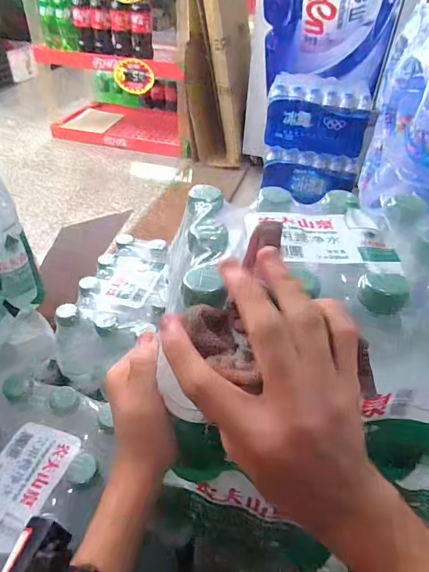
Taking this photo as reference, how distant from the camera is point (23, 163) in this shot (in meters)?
1.987

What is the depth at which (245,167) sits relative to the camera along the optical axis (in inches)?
80.83

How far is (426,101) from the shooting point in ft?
1.848

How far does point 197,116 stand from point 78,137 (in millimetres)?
771

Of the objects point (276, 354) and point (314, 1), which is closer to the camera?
point (276, 354)

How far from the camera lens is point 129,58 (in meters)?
2.005

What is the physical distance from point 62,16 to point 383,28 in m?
1.502

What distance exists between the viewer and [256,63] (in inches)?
72.79

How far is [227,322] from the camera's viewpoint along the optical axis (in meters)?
0.246

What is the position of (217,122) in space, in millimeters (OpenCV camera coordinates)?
(17, -819, 1985)

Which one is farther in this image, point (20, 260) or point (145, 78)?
point (145, 78)

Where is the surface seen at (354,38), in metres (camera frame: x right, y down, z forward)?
(0.583, -1.032, 1.646)

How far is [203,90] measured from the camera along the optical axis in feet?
6.302

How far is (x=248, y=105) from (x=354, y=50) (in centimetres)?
52.4

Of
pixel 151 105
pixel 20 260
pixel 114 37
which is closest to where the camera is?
pixel 20 260

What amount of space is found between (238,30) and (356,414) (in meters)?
2.357

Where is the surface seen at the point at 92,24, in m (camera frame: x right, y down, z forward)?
(-0.595, -1.269, 1.919)

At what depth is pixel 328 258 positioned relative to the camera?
291 mm

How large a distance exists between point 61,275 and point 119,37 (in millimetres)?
1711

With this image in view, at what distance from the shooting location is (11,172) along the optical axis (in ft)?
6.164

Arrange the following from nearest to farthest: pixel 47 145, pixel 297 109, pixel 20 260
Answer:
1. pixel 20 260
2. pixel 297 109
3. pixel 47 145

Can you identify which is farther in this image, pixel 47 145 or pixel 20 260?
pixel 47 145

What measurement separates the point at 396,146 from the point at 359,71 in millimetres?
1309
